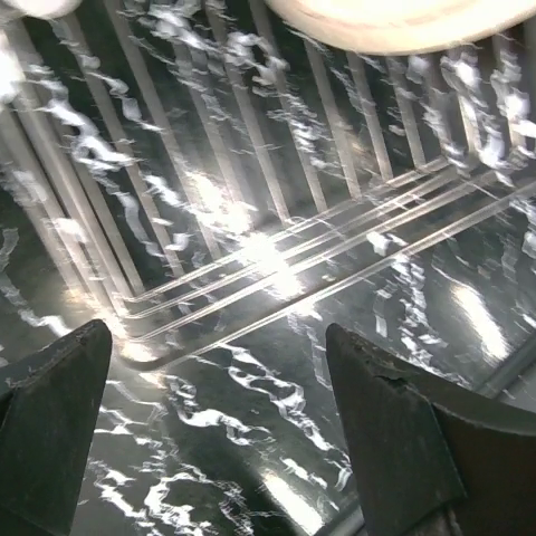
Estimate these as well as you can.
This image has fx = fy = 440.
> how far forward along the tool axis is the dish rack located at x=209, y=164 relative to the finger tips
7.6 inches
